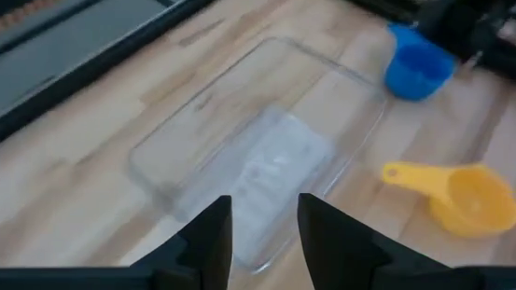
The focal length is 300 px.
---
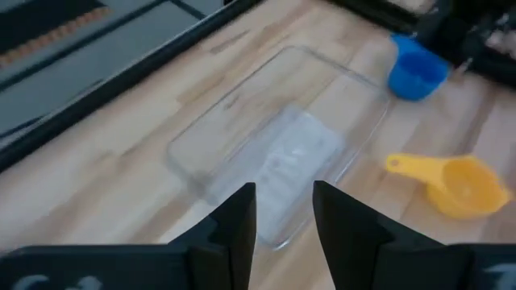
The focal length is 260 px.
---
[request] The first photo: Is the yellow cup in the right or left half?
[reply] right
